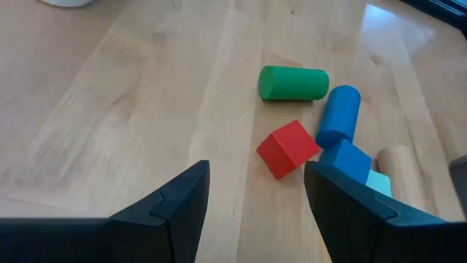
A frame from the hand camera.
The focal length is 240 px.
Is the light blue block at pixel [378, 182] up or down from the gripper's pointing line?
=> The gripper should go down.
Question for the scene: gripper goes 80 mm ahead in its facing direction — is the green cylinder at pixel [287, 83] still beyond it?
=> yes
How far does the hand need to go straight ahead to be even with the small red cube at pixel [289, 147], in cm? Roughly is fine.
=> About 6 cm, forward only.
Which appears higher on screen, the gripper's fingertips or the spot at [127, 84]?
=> The spot at [127, 84] is higher in the photo.
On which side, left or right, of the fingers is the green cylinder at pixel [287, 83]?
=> Pretty sure it's right.
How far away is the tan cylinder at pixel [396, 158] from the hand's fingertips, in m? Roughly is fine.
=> 0.17 m, roughly.
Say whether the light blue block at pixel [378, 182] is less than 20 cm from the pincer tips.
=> yes
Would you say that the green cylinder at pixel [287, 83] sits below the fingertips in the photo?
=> No.
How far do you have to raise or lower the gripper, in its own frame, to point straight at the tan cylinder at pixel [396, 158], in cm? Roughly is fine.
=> The gripper should go 4 cm down.
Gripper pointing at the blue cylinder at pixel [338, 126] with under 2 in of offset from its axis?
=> no
